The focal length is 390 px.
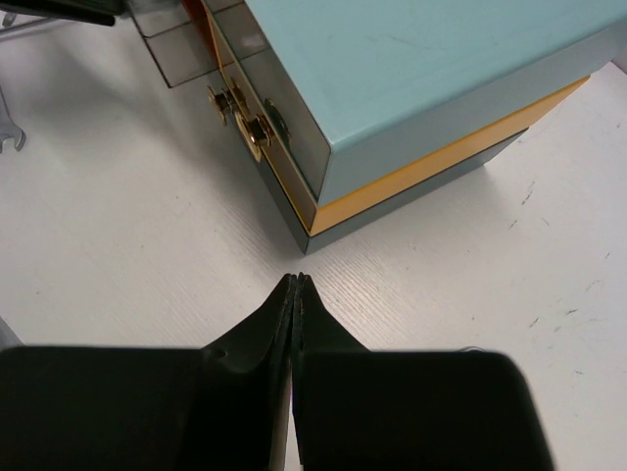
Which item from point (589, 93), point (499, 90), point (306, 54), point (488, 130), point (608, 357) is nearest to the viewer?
point (306, 54)

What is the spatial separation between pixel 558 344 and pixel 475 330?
8.9 cm

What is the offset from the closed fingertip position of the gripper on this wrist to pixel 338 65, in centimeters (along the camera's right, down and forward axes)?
(1.7, -9.4, 1.9)

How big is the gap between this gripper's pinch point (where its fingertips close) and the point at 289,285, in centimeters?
1.7

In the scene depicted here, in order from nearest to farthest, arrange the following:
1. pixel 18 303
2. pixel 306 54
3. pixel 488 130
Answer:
pixel 306 54
pixel 488 130
pixel 18 303

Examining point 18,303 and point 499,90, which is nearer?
point 499,90

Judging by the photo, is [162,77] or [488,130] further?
[162,77]

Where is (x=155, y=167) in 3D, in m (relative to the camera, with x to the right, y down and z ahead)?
(-0.164, -0.077, 0.396)

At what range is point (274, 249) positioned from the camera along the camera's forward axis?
1.266 feet

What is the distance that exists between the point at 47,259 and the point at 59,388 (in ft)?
1.342

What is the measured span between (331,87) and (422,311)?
0.906ft

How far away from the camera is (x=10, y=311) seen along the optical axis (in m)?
0.352

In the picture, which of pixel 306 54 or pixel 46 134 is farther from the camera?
pixel 46 134

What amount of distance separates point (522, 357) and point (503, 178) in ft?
0.630

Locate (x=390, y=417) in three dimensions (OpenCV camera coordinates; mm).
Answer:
(6, 14, 30)

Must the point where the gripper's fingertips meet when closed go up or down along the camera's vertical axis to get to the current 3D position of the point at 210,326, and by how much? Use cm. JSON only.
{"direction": "down", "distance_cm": 6.4}

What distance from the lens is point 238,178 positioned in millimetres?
401

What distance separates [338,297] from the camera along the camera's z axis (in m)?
0.380

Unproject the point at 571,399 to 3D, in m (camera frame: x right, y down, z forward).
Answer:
(0.254, 0.156, 0.374)

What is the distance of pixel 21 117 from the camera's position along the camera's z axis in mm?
397

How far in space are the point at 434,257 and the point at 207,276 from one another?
0.757 feet

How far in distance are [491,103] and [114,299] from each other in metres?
0.351

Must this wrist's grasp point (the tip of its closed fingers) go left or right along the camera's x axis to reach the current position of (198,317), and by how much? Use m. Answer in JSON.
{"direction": "left", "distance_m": 0.104}

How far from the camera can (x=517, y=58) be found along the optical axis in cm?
17.9

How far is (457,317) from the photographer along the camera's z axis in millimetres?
384

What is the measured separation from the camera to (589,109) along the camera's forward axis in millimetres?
456

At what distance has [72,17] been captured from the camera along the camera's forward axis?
308 millimetres
